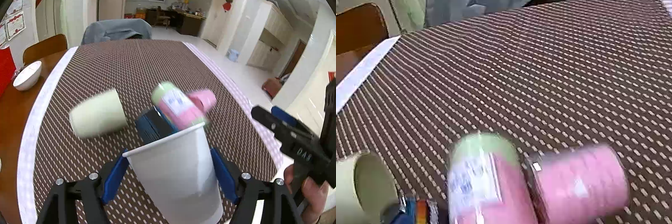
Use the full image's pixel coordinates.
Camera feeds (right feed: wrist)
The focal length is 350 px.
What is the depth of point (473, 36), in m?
0.667
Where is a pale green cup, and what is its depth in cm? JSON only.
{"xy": [342, 195], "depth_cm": 26.8}
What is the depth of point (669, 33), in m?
0.523
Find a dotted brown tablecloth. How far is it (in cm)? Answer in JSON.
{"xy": [580, 91], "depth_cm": 44.0}
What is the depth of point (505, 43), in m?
0.606
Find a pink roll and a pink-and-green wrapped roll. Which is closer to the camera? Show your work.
Pink roll: at (580, 189), depth ≈ 25.0 cm
Pink-and-green wrapped roll: at (495, 220), depth ≈ 22.4 cm
Comparison: 22.4 < 25.0
Closer: pink-and-green wrapped roll
